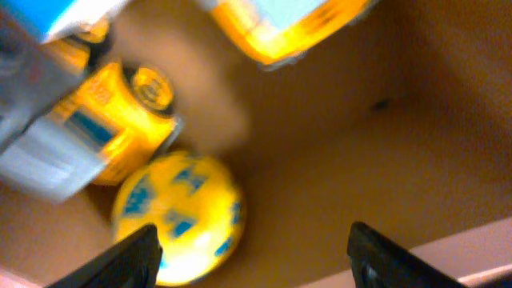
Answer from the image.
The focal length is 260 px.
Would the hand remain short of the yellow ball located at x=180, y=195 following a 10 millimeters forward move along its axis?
Yes.
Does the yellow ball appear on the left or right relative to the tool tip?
Left.
